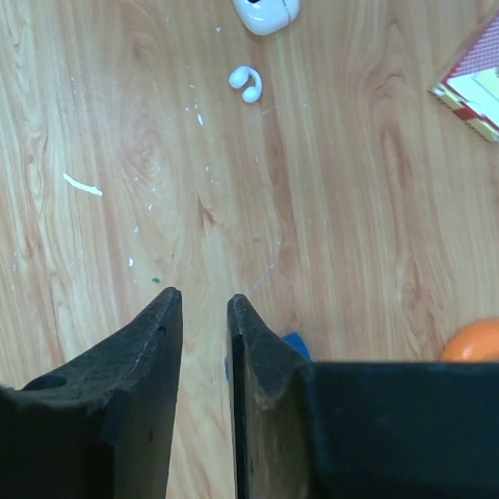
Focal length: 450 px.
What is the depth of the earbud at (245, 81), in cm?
33.8
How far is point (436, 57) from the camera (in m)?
0.352
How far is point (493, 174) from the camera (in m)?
0.362
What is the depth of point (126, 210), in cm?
35.7
